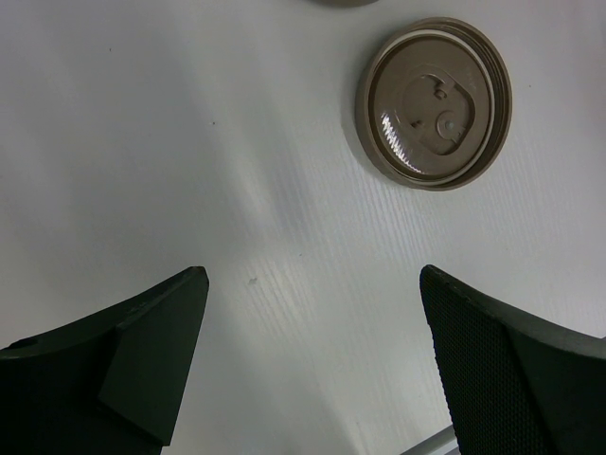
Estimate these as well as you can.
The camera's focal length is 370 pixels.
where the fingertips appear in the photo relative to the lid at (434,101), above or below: below
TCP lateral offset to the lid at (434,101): 88 millimeters right
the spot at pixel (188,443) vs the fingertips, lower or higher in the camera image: lower
